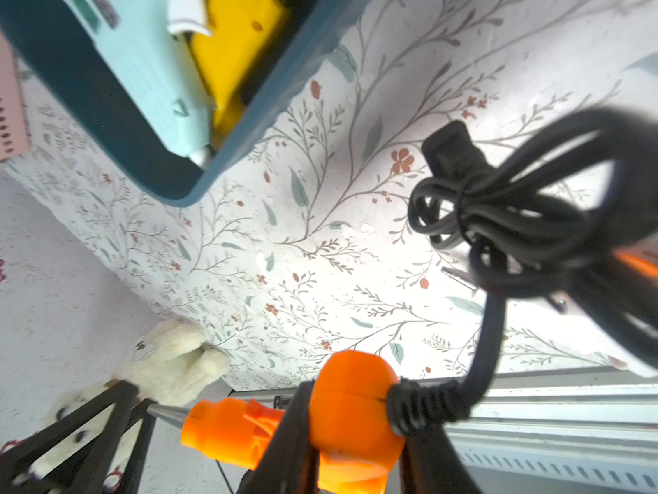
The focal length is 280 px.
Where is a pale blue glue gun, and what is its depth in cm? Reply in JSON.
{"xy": [146, 55], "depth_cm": 13.8}
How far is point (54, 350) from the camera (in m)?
0.492
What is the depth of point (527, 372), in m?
0.226
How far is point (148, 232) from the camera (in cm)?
37.4
